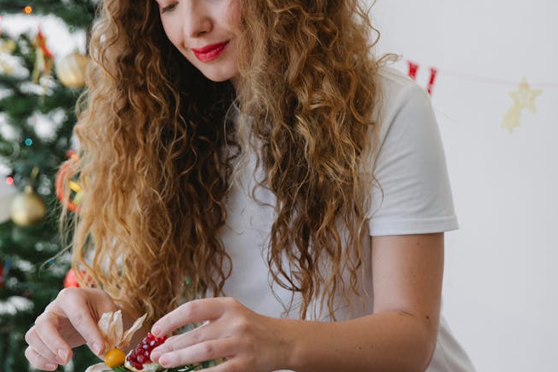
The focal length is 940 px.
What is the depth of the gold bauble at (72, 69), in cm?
268.4
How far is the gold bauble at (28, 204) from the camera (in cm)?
272.9
